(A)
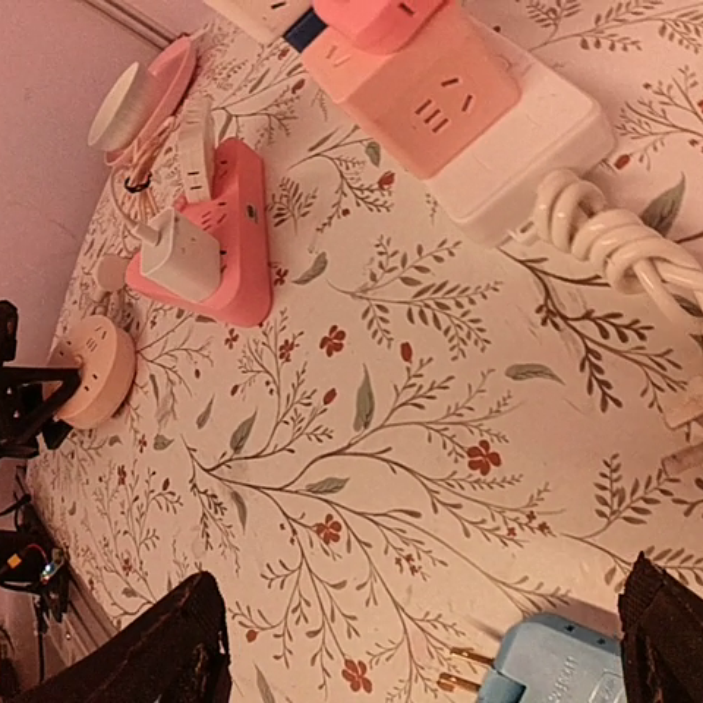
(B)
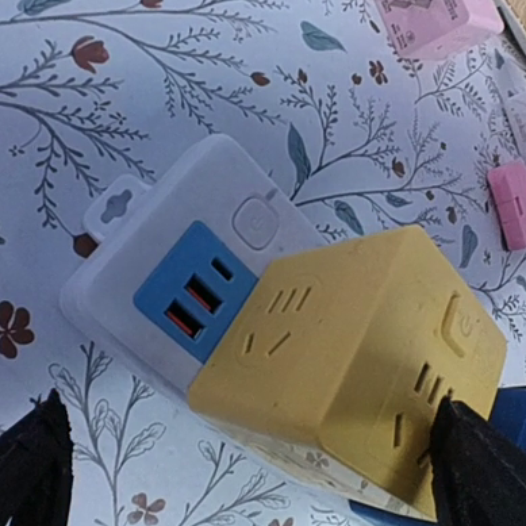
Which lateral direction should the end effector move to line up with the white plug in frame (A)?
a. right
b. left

b

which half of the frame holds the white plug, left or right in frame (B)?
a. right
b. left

b

